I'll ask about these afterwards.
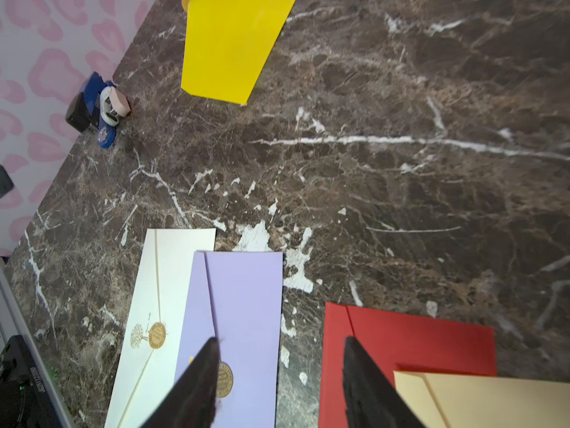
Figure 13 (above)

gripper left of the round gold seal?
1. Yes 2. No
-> 2
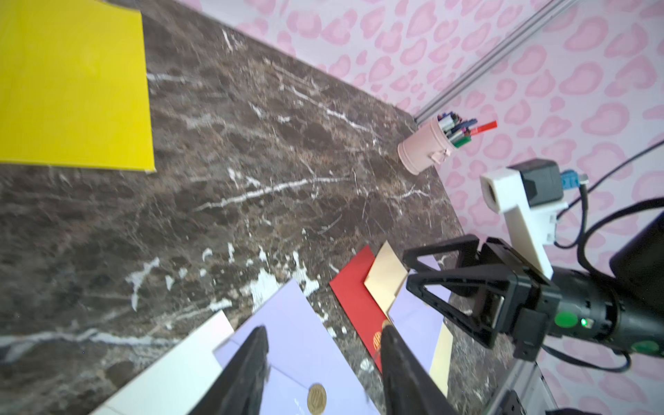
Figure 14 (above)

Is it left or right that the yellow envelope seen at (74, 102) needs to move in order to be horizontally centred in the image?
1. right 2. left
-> 1
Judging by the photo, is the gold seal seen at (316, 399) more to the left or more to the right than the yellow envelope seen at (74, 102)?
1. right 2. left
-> 1
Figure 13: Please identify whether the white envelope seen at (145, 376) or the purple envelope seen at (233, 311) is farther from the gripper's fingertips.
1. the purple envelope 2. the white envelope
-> 2
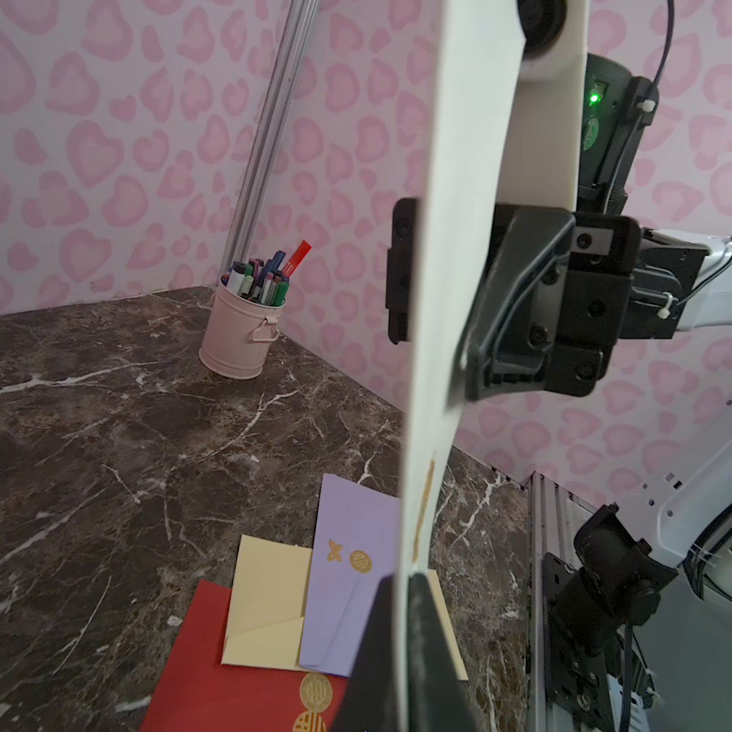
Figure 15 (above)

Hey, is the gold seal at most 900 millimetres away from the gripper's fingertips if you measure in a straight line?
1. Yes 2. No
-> 1
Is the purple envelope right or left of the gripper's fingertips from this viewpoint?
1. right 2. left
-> 2
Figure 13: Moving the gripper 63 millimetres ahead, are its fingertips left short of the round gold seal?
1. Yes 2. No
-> 1
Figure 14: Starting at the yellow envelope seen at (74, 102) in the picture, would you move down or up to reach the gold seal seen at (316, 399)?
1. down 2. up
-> 1
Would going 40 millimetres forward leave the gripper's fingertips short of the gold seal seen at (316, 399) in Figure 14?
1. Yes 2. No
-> 1
